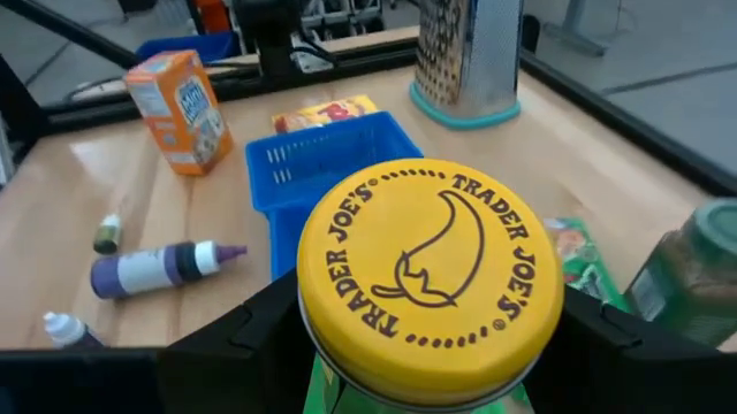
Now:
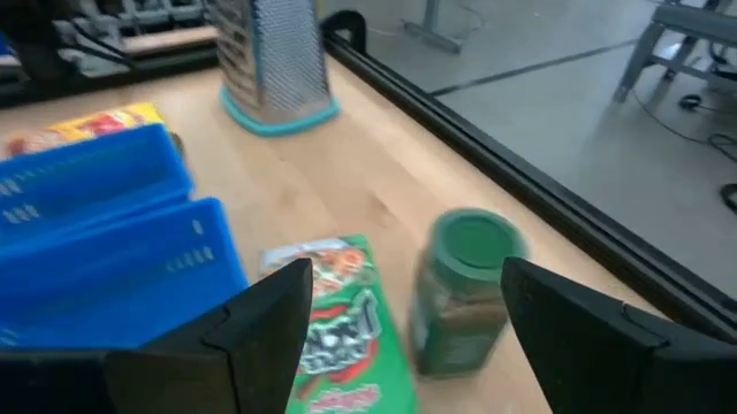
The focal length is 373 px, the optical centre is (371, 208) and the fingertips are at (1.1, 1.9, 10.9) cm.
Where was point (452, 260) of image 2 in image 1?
[723, 239]
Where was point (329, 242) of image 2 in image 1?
[550, 222]
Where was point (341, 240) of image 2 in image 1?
[560, 222]
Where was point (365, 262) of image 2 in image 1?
[586, 242]
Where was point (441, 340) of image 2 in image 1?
[683, 316]
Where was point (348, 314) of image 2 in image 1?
[579, 282]
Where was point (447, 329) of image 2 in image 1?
[695, 304]
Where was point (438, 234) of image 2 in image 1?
[699, 217]
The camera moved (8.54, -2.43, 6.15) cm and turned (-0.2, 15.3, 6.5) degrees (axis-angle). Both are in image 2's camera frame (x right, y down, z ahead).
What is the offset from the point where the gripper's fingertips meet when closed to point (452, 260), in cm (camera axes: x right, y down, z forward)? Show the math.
Match in image 1: (723, 239)
Lens distortion: small
Without the rotation = (723, 239) rotated by (0.2, -15.3, -6.5) degrees = (571, 204)
Parallax in x = 571 - 452 = 119 px
Pixels from centre = 571 - 371 = 200 px
Depth = (focal length * move right - pixels from centre * move ahead) / parallax = (373 * 8.54 - 200 * 6.15) / 119 = (3185.42 - 1230) / 119 = 1955.42 / 119 = 16.4 cm
Right of the camera = (x - centre x) * depth / focal length = (452 - 371) * 16.4 / 373 = 3.6 cm
Down from the camera = (y - centre y) * depth / focal length = (260 - 208) * 16.4 / 373 = 2.3 cm
Offset = (right, down, depth) - fingertips = (3.6, 2.3, 16.4) - (1.1, 1.9, 10.9) = (2.5, 0.4, 5.5) cm
Would closing now pinch that exact spot? no
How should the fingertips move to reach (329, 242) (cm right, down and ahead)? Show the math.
Match in image 1: (550, 222)
Lens distortion: small
Without the rotation = (550, 222) rotated by (0.2, -15.3, -6.5) degrees = (440, 206)
Parallax in x = 440 - 329 = 111 px
Pixels from centre = 440 - 371 = 69 px
Depth = (focal length * move right - pixels from centre * move ahead) / parallax = (373 * 8.54 - 69 * 6.15) / 111 = (3185.42 - 424.35) / 111 = 2761.07 / 111 = 24.9 cm
Right of the camera = (x - centre x) * depth / focal length = (329 - 371) * 24.9 / 373 = -2.8 cm
Down from the camera = (y - centre y) * depth / focal length = (242 - 208) * 24.9 / 373 = 2.3 cm
Offset = (right, down, depth) - fingertips = (-2.8, 2.3, 24.9) - (1.1, 1.9, 10.9) = (-3.9, 0.4, 14.0) cm
Would closing now pinch that exact spot? no
